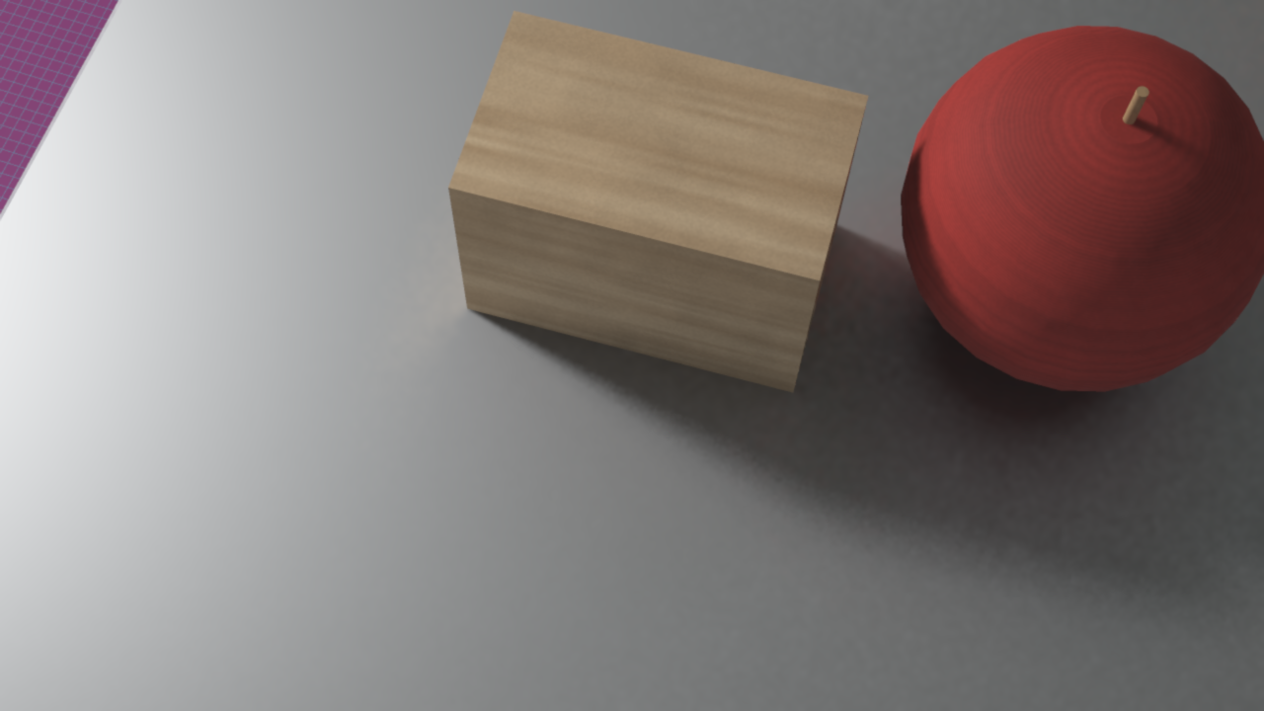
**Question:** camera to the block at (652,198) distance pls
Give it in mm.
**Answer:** About 376 mm.

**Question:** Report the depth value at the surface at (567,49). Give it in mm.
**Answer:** About 391 mm.

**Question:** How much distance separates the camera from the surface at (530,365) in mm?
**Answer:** About 422 mm.

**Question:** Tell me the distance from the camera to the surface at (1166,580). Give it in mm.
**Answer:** About 402 mm.

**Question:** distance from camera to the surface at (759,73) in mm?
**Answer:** About 389 mm.

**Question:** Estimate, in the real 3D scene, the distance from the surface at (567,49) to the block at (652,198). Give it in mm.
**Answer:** About 42 mm.

